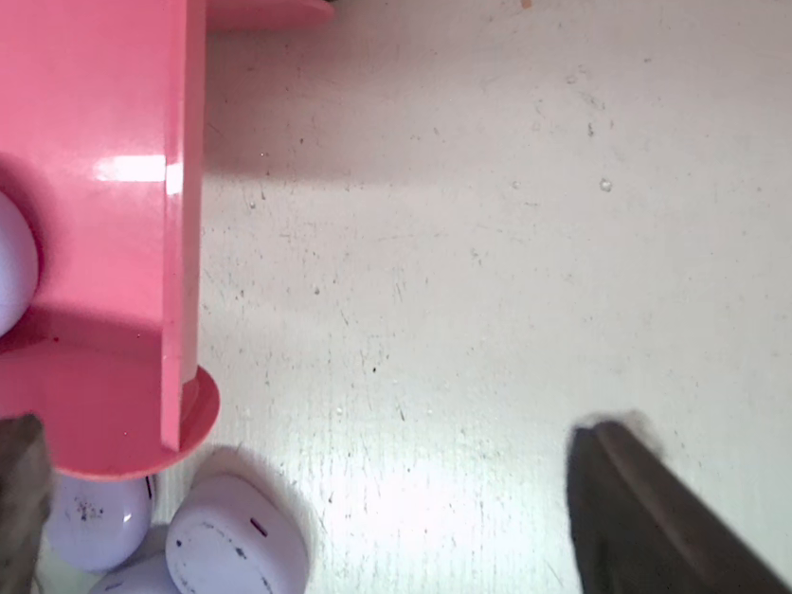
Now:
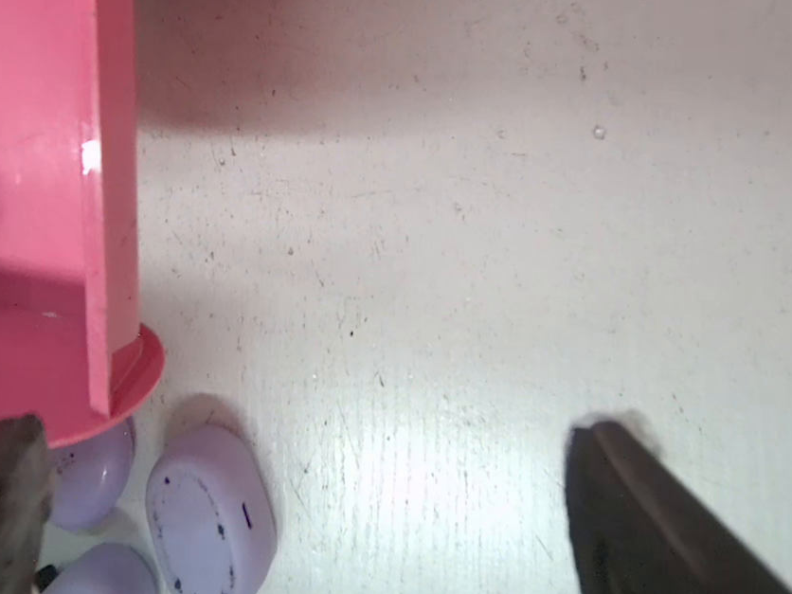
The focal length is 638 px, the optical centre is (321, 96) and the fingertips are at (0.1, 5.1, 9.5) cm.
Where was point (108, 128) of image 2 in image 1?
[184, 191]
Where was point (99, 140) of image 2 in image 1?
[174, 200]
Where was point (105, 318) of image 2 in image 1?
[175, 364]
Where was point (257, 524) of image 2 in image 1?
[282, 551]
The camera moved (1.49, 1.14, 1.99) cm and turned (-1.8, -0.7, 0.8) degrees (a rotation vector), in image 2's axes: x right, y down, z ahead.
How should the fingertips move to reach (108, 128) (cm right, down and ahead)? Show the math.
Same point in image 1: (184, 191)
Lens distortion: small
Without the rotation = (184, 191) rotated by (1.8, 0.7, -0.8) degrees = (194, 172)
Parallax in x = 194 - 108 = 86 px
Pixels from centre = 194 - 321 = -127 px
Depth = (focal length × move right - pixels from centre × move ahead) / parallax = (638 × 1.49 - (-127) × 1.99) / 86 = (950.62 - (-252.73)) / 86 = 1203.35 / 86 = 14.0 cm
Right of the camera = (x - centre x) × depth / focal length = (108 - 321) × 14.0 / 638 = -4.7 cm
Down from the camera = (y - centre y) × depth / focal length = (128 - 96) × 14.0 / 638 = 0.7 cm
From the fingertips = (right, down, depth) - fingertips = (-4.7, 0.7, 14.0) - (0.1, 5.1, 9.5) = (-4.8, -4.4, 4.5) cm
Is that point where the fingertips would close? no
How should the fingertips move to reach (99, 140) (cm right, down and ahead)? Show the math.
Same point in image 1: (174, 200)
Lens distortion: small
Without the rotation = (174, 200) rotated by (1.8, 0.7, -0.8) degrees = (184, 181)
Parallax in x = 184 - 99 = 85 px
Pixels from centre = 184 - 321 = -137 px
Depth = (focal length × move right - pixels from centre × move ahead) / parallax = (638 × 1.49 - (-137) × 1.99) / 85 = (950.62 - (-272.63)) / 85 = 1223.25 / 85 = 14.4 cm
Right of the camera = (x - centre x) × depth / focal length = (99 - 321) × 14.4 / 638 = -5.0 cm
Down from the camera = (y - centre y) × depth / focal length = (140 - 96) × 14.4 / 638 = 1.0 cm
From the fingertips = (right, down, depth) - fingertips = (-5.0, 1.0, 14.4) - (0.1, 5.1, 9.5) = (-5.1, -4.1, 4.9) cm
Is that point where the fingertips would close? no
